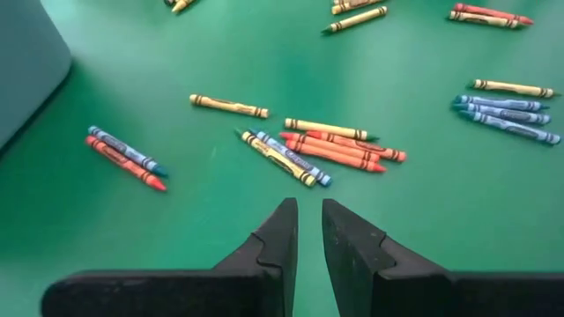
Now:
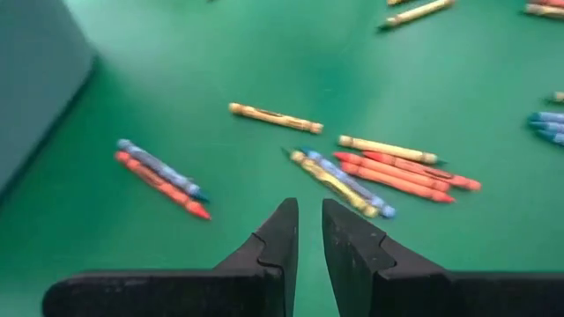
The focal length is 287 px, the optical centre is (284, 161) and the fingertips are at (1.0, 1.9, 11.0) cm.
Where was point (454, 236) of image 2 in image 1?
[384, 199]
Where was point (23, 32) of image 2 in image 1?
out of view
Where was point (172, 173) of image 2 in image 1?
[134, 152]
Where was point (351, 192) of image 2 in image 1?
[292, 164]
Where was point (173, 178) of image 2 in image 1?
[134, 156]
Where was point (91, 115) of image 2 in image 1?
[65, 109]
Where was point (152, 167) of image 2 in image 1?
[116, 148]
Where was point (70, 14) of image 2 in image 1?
[50, 22]
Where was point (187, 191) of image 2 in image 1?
[146, 167]
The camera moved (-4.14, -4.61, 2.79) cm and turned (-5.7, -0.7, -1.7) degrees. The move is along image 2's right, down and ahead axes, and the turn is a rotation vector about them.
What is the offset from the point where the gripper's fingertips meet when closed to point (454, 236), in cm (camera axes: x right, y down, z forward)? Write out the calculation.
In image 1: (384, 199)
Lens distortion: small
Without the rotation = (384, 199) rotated by (5.7, 0.7, 1.7) degrees = (386, 173)
Parallax in x = 386 - 454 = -68 px
Pixels from centre = 386 - 284 = 102 px
Depth = (focal length * move right - pixels from centre * move ahead) / parallax = (287 * (-4.14) - 102 * 2.79) / (-68) = (-1188.18 - 284.58) / (-68) = -1472.76 / (-68) = 21.7 cm
Right of the camera ~ 13.0 cm
Down from the camera ~ 5.8 cm
Offset = (right, down, depth) - fingertips = (13.0, 5.8, 21.7) - (1.0, 1.9, 11.0) = (12.0, 3.9, 10.7) cm
Would closing now pinch that exact spot? no
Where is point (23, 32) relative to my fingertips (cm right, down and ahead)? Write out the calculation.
In image 1: out of view, so can't triangulate
Depth by eye ~ 18.4 cm
Right of the camera ~ -17.0 cm
Down from the camera ~ -8.4 cm
Offset = (right, down, depth) - fingertips = (-17.0, -8.4, 18.4) - (1.0, 1.9, 11.0) = (-18.0, -10.3, 7.4) cm
Would closing now pinch that exact spot? no
